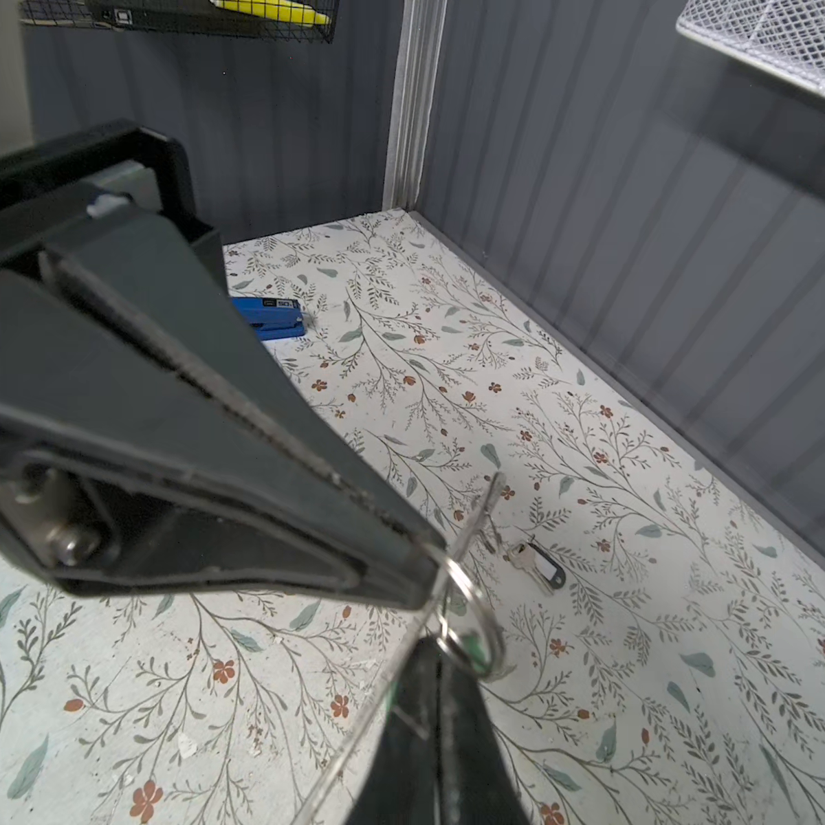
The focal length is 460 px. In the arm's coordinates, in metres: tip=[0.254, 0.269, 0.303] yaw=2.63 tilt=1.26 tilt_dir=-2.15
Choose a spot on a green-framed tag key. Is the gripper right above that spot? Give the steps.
Green-framed tag key: pixel (471, 645)
Where the gripper would land: (342, 822)
Error right in the picture ≈ 0.005 m
Error up in the picture ≈ 0.001 m
Picture right, in the arm's axes = (cos(yaw), sin(yaw)) = (cos(2.63), sin(2.63)) = (-0.872, 0.490)
Picture up, in the arm's axes = (-sin(yaw), cos(yaw)) = (-0.490, -0.872)
Move = error right * picture right + error up * picture up = 0.005 * (-0.872, 0.490) + 0.001 * (-0.490, -0.872) = (-0.005, 0.002) m
Target = tip + move = (0.254, 0.269) + (-0.005, 0.002) = (0.249, 0.271) m
Distance to move = sqrt((-0.005)^2 + 0.002^2) = 0.005 m
Lined up (within 0.02 m)? 0.005 < 0.02, so yes
